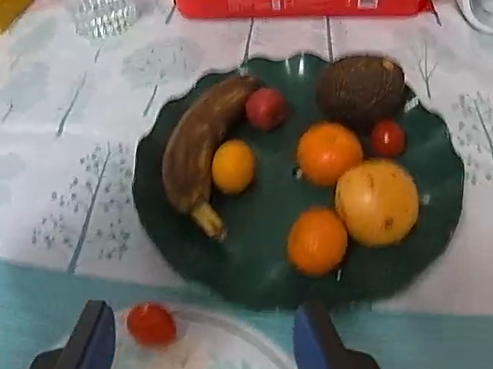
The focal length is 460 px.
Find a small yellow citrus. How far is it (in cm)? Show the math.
Position in the image: (234, 164)
Endpoints: (233, 140), (233, 195)
Span in the image = 195 − 140 = 55 px
Actual span ≈ 4.0 cm
Distance = focal length × actual span / span in the image = 460 × 4.0 / 55 = 33.5 cm
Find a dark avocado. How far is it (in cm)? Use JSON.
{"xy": [360, 91], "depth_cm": 31.4}
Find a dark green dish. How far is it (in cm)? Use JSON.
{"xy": [435, 140], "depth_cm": 32.1}
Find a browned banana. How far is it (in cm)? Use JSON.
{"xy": [193, 143], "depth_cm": 33.0}
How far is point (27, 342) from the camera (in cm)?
29.2
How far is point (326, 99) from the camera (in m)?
0.334
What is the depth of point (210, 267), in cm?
29.0
